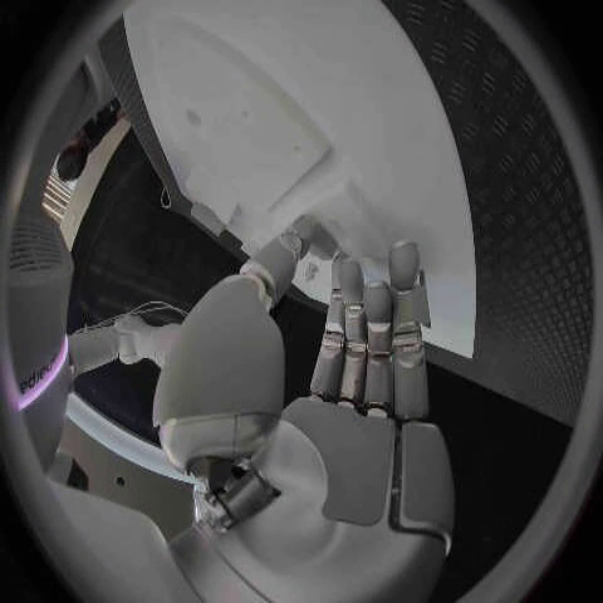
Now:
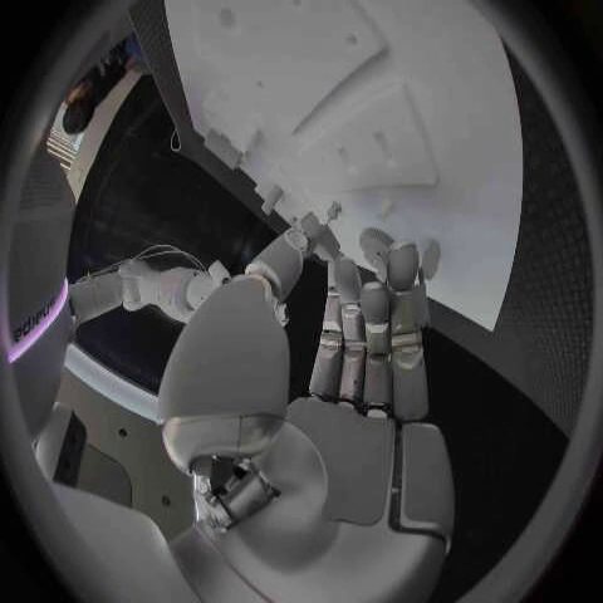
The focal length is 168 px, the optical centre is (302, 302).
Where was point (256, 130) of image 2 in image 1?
[236, 206]
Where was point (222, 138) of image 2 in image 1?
[208, 211]
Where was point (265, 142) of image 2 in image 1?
[245, 216]
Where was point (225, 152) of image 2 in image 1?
[212, 221]
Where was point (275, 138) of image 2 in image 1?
[253, 214]
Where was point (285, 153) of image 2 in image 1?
[263, 226]
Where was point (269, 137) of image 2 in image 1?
[248, 212]
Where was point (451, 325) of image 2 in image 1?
[437, 354]
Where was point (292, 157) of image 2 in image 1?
[269, 229]
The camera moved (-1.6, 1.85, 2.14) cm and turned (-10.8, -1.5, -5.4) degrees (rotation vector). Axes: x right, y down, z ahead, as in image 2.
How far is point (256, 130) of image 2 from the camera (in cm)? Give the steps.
Same point in image 1: (236, 206)
Lens distortion: too large to triangulate
Depth ≈ 14.9 cm
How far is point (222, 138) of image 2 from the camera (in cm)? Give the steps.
Same point in image 1: (208, 211)
Lens distortion: too large to triangulate
Depth ≈ 18.5 cm
